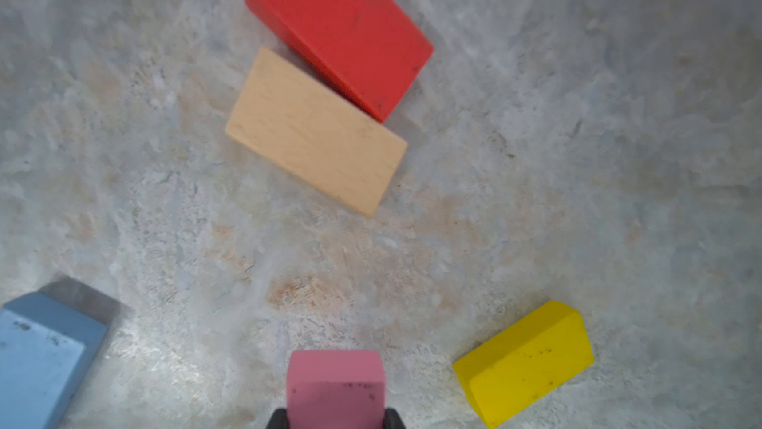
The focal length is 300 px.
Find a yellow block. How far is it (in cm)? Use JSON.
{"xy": [539, 352], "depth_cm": 14.0}
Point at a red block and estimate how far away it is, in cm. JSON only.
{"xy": [349, 30], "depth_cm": 10.2}
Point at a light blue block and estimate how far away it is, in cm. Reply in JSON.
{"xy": [42, 343], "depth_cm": 10.5}
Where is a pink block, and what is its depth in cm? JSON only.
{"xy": [335, 382], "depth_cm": 8.3}
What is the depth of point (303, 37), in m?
0.099
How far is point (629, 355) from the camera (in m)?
0.170
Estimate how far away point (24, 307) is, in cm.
10.5
